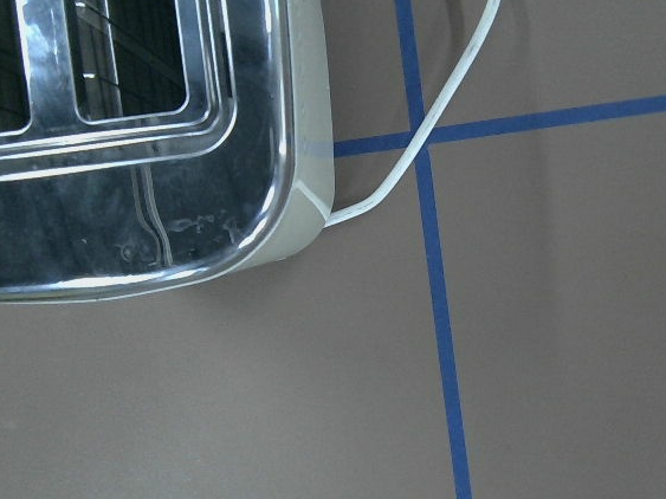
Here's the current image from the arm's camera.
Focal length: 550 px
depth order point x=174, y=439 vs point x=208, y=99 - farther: point x=174, y=439
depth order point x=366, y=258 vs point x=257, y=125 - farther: point x=366, y=258
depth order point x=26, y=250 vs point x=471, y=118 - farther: point x=471, y=118
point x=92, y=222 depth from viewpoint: 18.4 cm
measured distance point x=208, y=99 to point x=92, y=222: 5.6 cm
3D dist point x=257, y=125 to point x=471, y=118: 21.1 cm
